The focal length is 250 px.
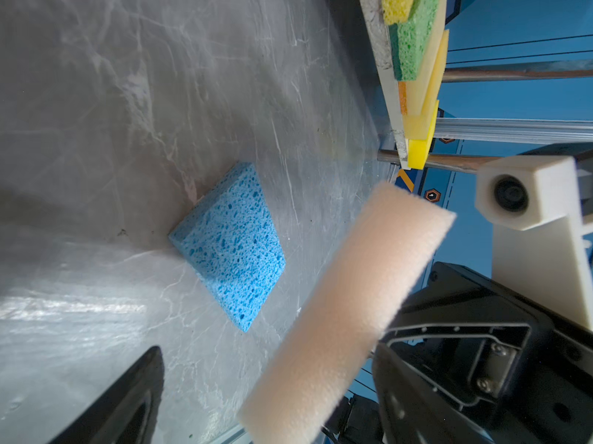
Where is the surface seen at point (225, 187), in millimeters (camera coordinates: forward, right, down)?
(164, -49, -22)

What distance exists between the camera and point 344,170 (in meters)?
0.393

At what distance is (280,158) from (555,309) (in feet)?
0.655

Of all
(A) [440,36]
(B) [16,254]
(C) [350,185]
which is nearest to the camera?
(B) [16,254]

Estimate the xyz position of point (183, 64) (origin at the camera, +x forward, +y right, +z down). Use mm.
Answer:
(129, -62, -81)

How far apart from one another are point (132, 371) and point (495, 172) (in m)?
0.190

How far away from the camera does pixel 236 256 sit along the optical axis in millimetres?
185

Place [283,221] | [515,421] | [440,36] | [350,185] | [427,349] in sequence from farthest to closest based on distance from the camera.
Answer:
[350,185], [440,36], [283,221], [427,349], [515,421]

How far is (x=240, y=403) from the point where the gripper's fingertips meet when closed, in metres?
0.233

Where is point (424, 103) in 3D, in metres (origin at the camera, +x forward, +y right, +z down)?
(0.331, 0.158, -0.140)

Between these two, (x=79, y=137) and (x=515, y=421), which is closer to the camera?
(x=79, y=137)

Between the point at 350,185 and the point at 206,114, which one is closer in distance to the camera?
the point at 206,114

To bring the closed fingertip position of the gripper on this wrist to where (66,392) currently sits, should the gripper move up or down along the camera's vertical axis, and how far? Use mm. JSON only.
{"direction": "down", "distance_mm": 31}

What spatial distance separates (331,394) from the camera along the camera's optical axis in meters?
0.092

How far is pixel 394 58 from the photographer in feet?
0.782

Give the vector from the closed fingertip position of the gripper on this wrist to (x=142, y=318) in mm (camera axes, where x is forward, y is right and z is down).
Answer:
(48, -82, 5)

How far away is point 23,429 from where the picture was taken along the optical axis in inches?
3.99

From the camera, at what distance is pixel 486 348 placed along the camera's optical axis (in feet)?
0.478

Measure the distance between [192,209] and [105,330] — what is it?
0.078 m

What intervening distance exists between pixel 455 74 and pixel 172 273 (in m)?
0.593

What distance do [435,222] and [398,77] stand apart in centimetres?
21.7

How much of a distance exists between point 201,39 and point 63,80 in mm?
76

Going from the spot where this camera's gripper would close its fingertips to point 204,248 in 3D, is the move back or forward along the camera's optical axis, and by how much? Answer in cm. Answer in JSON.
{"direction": "forward", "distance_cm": 6.1}

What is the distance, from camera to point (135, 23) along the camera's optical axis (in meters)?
0.105

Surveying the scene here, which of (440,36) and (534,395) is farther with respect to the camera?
(440,36)

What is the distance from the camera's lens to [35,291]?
3.71 inches

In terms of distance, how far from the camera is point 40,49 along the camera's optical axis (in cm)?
8.0
